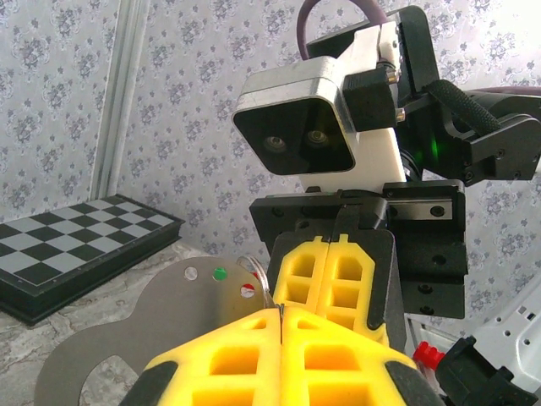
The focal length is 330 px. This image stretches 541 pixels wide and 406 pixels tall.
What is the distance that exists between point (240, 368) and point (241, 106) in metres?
0.090

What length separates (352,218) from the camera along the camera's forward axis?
143 mm

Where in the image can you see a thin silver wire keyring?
(255, 266)

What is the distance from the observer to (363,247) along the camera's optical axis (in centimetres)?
13.2

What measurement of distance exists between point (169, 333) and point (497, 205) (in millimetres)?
697

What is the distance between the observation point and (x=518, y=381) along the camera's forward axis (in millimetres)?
339

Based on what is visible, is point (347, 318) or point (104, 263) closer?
point (347, 318)

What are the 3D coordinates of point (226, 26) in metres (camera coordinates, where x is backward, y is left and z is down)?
(-0.678, 0.098, -0.364)

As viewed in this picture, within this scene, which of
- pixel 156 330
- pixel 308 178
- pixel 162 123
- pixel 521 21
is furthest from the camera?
pixel 162 123

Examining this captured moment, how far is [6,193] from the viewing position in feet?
1.945

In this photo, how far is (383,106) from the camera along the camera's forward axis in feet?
0.394

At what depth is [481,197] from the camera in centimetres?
63.0

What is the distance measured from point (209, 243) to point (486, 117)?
67.1cm

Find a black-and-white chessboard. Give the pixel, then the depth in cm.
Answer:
(77, 245), 51.8 cm

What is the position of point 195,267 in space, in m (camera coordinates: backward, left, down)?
(-0.106, 0.025, 0.020)

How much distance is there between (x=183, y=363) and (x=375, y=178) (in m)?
0.123

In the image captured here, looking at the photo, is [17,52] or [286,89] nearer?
[286,89]

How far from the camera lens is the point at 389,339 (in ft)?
0.375

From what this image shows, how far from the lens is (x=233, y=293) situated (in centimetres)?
10.4
